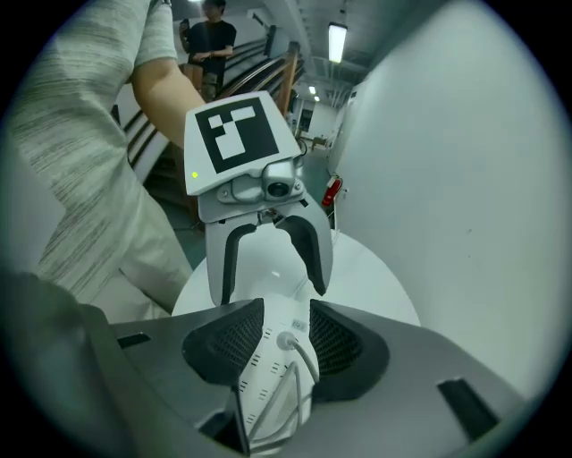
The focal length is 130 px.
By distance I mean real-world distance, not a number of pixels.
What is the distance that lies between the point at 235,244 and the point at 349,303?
25.7 centimetres

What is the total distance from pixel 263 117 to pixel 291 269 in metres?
0.26

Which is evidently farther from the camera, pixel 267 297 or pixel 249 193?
pixel 267 297

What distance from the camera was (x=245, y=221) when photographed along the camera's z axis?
131 mm

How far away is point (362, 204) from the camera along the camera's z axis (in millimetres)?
923

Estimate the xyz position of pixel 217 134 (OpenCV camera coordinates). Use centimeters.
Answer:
(-5.8, -8.1, 9.4)

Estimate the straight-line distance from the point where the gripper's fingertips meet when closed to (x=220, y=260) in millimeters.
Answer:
66

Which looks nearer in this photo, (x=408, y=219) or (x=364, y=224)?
(x=408, y=219)

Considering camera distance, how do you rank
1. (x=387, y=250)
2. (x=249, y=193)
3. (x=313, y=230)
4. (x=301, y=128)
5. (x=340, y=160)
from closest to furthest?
(x=249, y=193)
(x=313, y=230)
(x=387, y=250)
(x=340, y=160)
(x=301, y=128)

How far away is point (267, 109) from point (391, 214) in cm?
71.7

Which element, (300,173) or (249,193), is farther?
(300,173)

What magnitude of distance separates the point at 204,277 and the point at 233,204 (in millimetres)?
194

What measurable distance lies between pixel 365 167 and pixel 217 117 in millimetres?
1285

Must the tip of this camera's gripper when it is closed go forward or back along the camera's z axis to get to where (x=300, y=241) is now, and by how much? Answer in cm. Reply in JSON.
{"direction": "forward", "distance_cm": 5.7}

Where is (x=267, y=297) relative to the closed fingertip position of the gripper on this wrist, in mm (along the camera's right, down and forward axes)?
(-24, 69, 120)

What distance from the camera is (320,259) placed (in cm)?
14.5

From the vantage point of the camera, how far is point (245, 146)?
0.10 metres

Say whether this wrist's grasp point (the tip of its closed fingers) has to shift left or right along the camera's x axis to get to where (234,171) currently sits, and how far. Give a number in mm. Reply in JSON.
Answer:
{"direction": "left", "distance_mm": 35}

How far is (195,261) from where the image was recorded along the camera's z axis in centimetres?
101.7

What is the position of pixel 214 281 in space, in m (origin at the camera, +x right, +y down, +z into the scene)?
(-0.074, 0.054, 0.126)

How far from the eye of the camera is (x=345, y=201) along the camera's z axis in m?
1.31

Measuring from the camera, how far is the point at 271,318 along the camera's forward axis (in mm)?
196

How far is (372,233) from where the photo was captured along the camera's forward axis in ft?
2.29

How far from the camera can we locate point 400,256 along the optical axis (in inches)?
17.09

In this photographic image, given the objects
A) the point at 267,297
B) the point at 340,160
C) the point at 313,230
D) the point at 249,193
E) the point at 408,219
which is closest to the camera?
the point at 249,193

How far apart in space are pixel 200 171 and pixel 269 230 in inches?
10.07

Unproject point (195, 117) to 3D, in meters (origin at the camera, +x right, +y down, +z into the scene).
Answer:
(-0.079, -0.098, 0.084)
